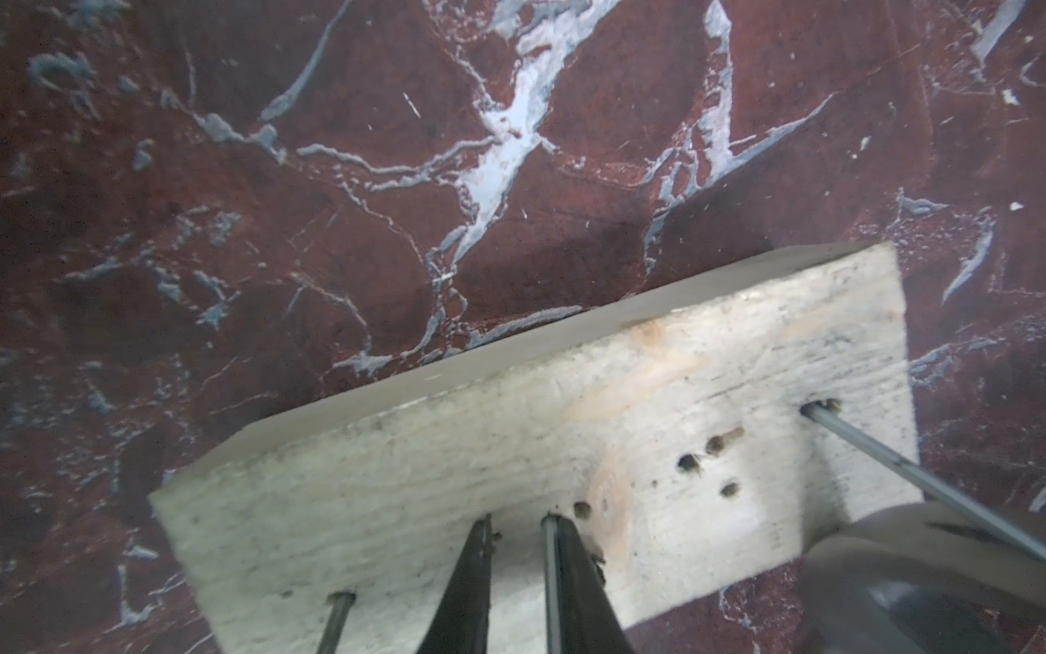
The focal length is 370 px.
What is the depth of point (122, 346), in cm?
11.9
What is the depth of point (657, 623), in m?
0.152
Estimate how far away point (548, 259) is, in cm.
13.2
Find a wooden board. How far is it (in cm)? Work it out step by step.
Pixel: (343, 496)
Endpoints: (199, 602), (906, 370)
Apparent size = sqrt((906 - 199)^2 + (602 - 370)^2) = 744 px
Actual size ≈ 19.3 cm
Distance from the camera = focal length * actual size / apparent size = 370 * 19.3 / 744 = 9.6 cm
